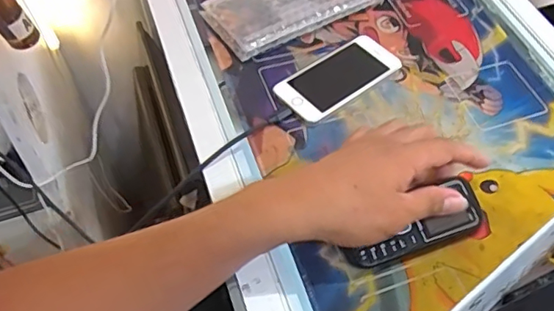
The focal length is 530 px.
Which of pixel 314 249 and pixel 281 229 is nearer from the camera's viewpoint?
pixel 281 229

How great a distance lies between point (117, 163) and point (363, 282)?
1.002m

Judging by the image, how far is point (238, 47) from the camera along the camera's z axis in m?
0.530

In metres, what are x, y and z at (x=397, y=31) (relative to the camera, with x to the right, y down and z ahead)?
(0.127, -0.130, 0.557)

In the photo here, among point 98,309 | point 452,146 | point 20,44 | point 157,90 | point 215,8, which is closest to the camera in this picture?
point 98,309

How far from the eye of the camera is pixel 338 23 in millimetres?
560

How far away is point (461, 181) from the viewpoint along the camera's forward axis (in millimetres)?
414

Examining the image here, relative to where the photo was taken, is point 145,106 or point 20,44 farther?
point 145,106

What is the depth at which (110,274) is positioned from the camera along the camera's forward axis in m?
0.356

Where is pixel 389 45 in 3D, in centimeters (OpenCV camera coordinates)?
(11.5, -11.2, 54.0)

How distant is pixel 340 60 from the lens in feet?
1.706

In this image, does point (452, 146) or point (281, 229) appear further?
point (452, 146)

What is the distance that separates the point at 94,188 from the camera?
1046 mm

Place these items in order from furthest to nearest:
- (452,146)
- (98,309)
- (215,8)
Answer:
(215,8) → (452,146) → (98,309)

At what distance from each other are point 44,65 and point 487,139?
87.2 cm

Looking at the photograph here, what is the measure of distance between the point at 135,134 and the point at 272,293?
3.114 ft

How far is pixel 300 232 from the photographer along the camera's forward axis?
0.352 m

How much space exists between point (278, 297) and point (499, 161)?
226 millimetres

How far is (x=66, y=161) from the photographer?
762 millimetres

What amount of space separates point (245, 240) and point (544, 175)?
0.270 metres

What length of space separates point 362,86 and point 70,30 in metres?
0.805

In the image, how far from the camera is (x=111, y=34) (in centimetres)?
114.1

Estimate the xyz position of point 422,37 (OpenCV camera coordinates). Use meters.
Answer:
(0.153, -0.125, 0.553)
